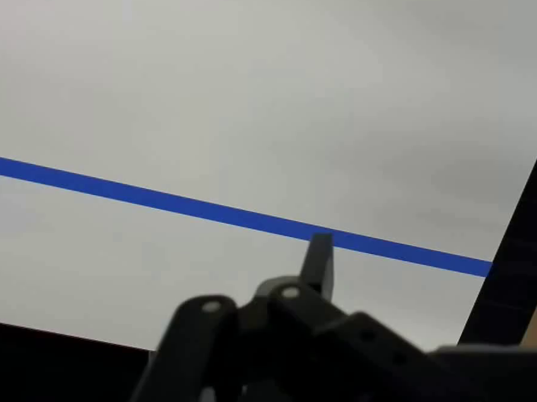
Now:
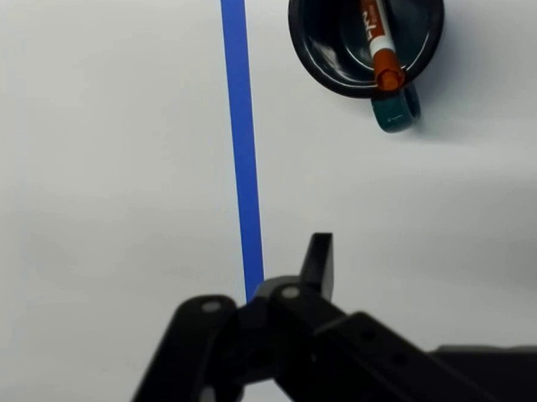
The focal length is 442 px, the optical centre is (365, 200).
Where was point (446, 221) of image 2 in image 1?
[151, 57]
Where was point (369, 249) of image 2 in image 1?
[78, 77]
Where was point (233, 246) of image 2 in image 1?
out of view
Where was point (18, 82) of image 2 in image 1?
out of view
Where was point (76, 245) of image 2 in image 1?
out of view
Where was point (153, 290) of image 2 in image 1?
out of view
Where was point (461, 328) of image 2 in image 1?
[171, 165]
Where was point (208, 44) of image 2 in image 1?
out of view
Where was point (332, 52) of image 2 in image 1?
out of view
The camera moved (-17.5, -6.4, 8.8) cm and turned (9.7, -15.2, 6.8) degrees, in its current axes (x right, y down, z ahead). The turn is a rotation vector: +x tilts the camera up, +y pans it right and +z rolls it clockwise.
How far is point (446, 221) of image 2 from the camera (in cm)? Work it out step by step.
Match in image 1: (151, 57)
Lens distortion: small
With the camera's turn undone = (151, 57) rotated by (-9.7, 15.2, -6.8) degrees = (277, 161)
Parallax in x = 277 - 446 = -169 px
Pixels from centre = 277 - 365 = -88 px
Depth = (focal length * move right - pixels from centre * move ahead) / parallax = (442 * (-17.5) - (-88) * 8.8) / (-169) = (-7735 - (-774.4)) / (-169) = -6960.6 / (-169) = 41.2 cm
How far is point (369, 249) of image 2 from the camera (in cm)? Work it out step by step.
Match in image 1: (78, 77)
Lens distortion: small
With the camera's turn undone = (78, 77) rotated by (-9.7, 15.2, -6.8) degrees = (221, 188)
Parallax in x = 221 - 369 = -148 px
Pixels from centre = 221 - 365 = -144 px
Depth = (focal length * move right - pixels from centre * move ahead) / parallax = (442 * (-17.5) - (-144) * 8.8) / (-148) = (-7735 - (-1267.2)) / (-148) = -6467.8 / (-148) = 43.7 cm
